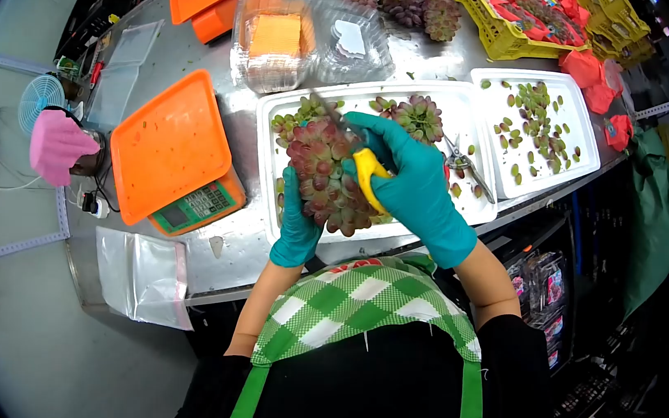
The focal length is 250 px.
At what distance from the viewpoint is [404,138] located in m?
0.19

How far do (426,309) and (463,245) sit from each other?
0.08 m

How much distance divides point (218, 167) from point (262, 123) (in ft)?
0.42

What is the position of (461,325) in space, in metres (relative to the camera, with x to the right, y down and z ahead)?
(0.114, 0.104, 0.187)

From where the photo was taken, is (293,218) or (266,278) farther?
(266,278)

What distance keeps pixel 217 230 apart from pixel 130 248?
28.5 cm

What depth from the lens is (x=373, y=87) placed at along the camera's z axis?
0.45 metres

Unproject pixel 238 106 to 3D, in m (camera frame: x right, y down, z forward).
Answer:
(-0.217, -0.234, 0.510)

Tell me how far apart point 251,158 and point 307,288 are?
360mm

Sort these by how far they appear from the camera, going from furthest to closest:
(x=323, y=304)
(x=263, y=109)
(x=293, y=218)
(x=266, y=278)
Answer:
(x=263, y=109)
(x=266, y=278)
(x=293, y=218)
(x=323, y=304)

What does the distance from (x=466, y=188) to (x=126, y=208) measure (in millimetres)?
733

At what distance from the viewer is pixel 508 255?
520mm

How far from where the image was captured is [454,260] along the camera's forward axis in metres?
0.22

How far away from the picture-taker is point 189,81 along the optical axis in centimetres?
39.1

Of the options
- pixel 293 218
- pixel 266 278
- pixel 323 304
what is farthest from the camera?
pixel 266 278

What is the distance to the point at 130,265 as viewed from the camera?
499mm

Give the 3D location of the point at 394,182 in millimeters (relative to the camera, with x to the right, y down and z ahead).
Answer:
(49, -21, 202)

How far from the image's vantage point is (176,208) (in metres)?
0.45

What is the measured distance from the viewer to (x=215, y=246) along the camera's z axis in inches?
20.43

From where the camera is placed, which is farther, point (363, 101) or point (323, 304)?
point (363, 101)

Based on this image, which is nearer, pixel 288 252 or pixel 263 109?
pixel 288 252

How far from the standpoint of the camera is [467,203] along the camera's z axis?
483 mm

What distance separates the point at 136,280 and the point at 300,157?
0.61m
